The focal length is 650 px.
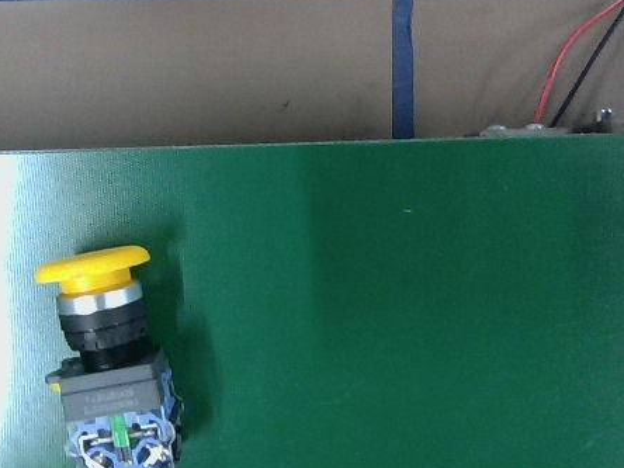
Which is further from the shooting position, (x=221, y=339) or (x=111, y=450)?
(x=221, y=339)

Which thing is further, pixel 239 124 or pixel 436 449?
pixel 239 124

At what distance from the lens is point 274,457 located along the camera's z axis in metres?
0.245

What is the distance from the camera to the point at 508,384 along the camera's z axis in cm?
25.0

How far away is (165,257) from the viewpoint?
241 millimetres

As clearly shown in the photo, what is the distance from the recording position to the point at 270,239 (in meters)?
0.244

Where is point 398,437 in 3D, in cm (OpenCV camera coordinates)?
(3.3, 7.7, 24.8)

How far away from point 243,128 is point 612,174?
0.516ft

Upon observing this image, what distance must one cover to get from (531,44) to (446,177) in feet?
0.365

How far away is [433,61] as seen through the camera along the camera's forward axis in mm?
314

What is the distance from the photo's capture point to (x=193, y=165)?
24.1 cm

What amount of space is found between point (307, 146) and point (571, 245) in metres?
0.105

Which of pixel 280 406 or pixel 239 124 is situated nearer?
pixel 280 406

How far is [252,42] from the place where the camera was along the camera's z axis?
310 millimetres

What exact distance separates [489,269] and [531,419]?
5.9 centimetres

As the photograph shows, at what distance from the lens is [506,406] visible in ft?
0.820

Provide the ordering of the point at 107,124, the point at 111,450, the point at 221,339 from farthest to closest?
the point at 107,124
the point at 221,339
the point at 111,450

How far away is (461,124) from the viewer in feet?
1.037

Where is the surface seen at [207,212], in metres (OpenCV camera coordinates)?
(-0.039, -0.008, 0.242)

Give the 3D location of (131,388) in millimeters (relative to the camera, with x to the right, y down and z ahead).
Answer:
(-60, 51, 212)

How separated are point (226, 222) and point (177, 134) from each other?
8.5cm

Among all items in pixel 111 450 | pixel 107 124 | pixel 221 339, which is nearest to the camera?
pixel 111 450
